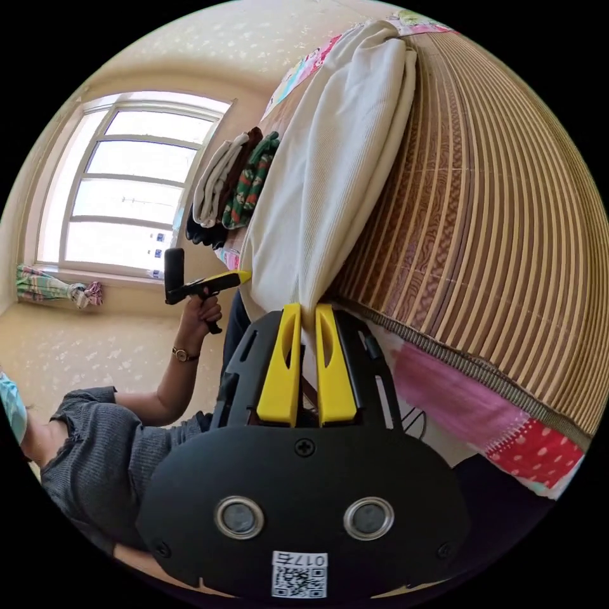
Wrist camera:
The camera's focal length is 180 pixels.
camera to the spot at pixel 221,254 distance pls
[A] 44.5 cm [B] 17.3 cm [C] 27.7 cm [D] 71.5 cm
D
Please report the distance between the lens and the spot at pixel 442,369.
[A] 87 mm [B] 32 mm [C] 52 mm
A
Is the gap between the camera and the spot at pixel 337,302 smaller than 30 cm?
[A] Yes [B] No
A
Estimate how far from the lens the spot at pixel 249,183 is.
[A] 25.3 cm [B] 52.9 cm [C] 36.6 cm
C
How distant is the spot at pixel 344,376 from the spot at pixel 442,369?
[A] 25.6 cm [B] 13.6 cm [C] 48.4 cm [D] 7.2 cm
D
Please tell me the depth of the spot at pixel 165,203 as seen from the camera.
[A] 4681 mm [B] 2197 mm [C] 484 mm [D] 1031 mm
D
